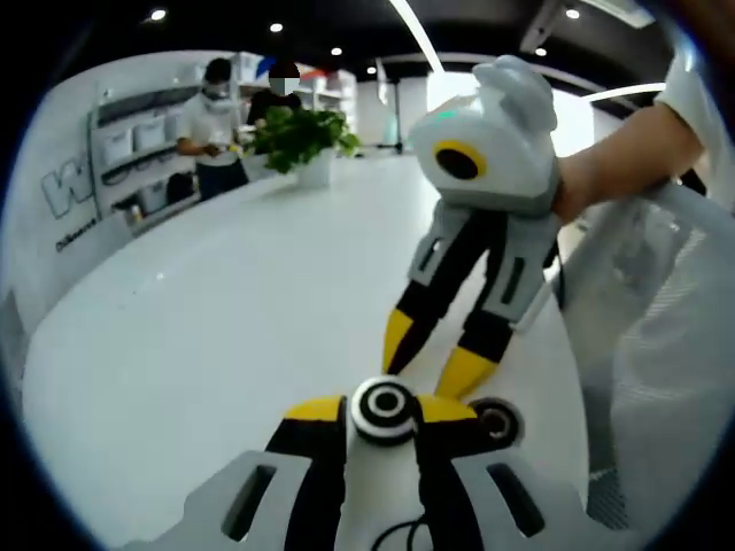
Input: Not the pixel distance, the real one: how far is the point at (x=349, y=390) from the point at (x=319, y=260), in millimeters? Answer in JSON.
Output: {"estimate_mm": 195}
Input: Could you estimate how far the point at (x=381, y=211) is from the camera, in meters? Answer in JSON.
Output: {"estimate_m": 0.469}
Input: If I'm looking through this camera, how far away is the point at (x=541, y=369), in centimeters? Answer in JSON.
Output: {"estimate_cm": 14.8}
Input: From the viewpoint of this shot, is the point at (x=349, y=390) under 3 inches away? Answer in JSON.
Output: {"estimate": false}
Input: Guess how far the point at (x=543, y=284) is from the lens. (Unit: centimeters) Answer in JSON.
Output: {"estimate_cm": 10.2}
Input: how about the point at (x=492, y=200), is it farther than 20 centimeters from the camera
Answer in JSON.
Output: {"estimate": false}
